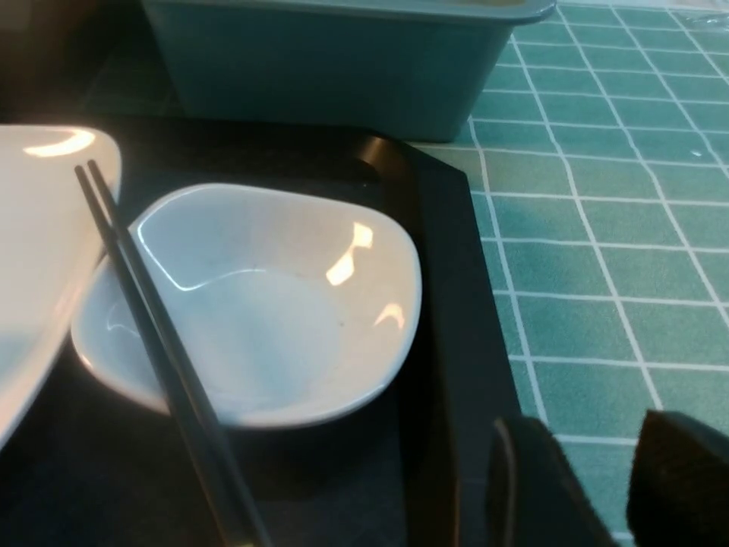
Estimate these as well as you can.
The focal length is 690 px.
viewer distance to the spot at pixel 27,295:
11.2 inches.
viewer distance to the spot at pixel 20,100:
15.3 inches.
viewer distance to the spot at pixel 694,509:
3.7 inches.
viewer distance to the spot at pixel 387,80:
15.1 inches.
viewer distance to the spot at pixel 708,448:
3.6 inches.
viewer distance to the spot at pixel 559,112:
18.1 inches.
